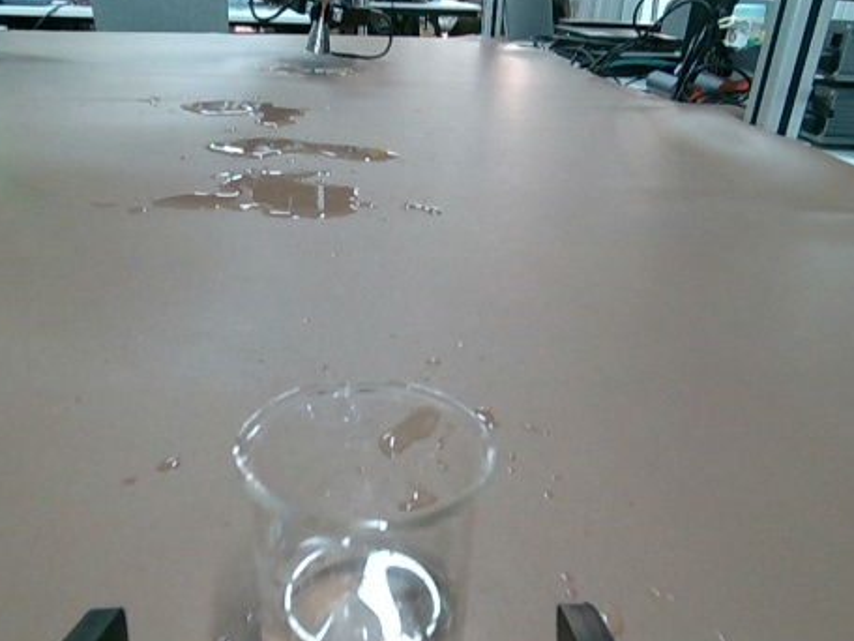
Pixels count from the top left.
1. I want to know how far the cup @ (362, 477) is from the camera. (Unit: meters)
0.232 m.
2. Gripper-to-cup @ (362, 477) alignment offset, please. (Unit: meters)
Right by 0.001 m / up by 0.011 m.
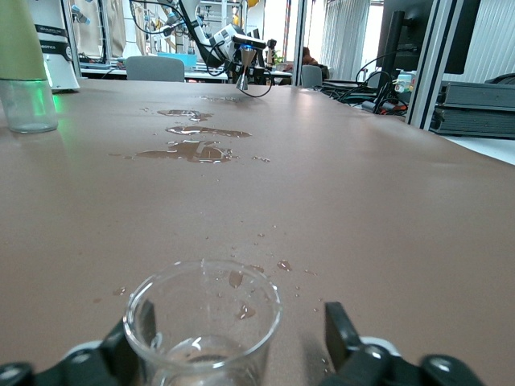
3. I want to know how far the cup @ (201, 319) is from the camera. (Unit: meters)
0.164 m.
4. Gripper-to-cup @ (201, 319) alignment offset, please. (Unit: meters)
Left by 0.020 m / down by 0.007 m.
